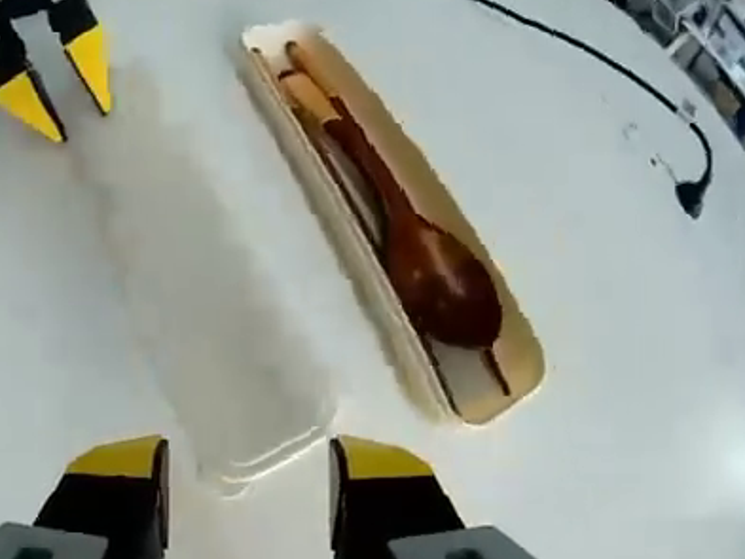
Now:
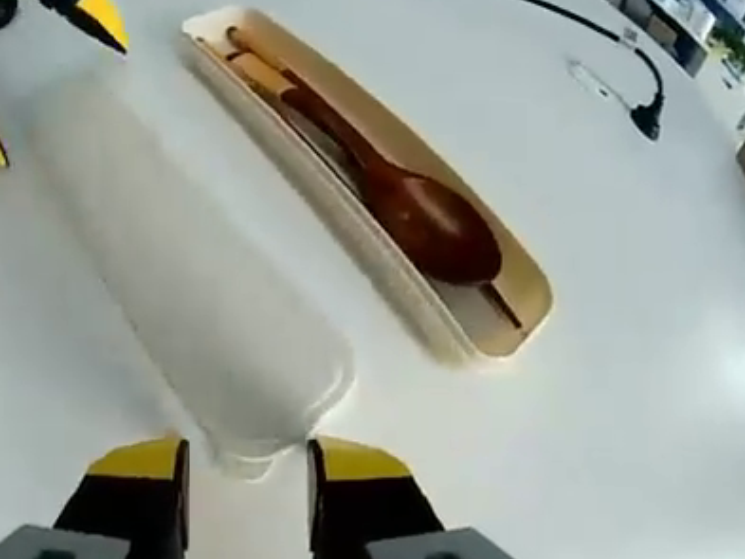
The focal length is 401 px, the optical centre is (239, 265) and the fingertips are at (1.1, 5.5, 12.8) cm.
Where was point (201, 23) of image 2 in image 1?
[261, 33]
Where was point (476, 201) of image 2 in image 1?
[489, 265]
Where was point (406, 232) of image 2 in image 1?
[412, 285]
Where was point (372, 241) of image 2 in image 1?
[377, 288]
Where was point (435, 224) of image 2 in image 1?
[442, 282]
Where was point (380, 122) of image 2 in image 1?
[414, 169]
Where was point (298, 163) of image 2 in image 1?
[325, 198]
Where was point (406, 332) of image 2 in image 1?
[394, 380]
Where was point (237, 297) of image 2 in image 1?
[240, 318]
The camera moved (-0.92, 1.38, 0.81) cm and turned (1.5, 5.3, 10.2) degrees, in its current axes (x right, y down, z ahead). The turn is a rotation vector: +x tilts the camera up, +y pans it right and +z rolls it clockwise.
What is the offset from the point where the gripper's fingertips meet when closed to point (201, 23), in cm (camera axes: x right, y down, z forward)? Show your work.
In image 1: (261, 33)
Lens distortion: too large to triangulate
Depth by eye ≈ 22.0 cm
Right of the camera ≈ -2.4 cm
Down from the camera ≈ -15.3 cm
From the fingertips = (right, down, depth) - fingertips = (-2.4, -15.3, 22.0) - (1.1, 5.5, 12.8) = (-3.5, -20.8, 9.2) cm
Between the fingers? no
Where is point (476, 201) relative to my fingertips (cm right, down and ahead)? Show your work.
In image 1: (489, 265)
Lens distortion: noticeable, but triangulation still works here
Without the rotation = (489, 265) rotated by (-1.5, -5.3, -10.2) degrees = (437, 236)
Shift in x = 437 - 476 = -39 px
Pixels from centre = 437 - 239 = 198 px
Depth = (focal length * move right - pixels from centre * move ahead) / shift = (401 * (-0.92) - 198 * 0.81) / (-39) = (-368.92 - 160.38) / (-39) = -529.3 / (-39) = 13.6 cm
Right of the camera ≈ 9.3 cm
Down from the camera ≈ -2.5 cm
From the fingertips = (right, down, depth) - fingertips = (9.3, -2.5, 13.6) - (1.1, 5.5, 12.8) = (8.2, -8.0, 0.8) cm
Between the fingers? no
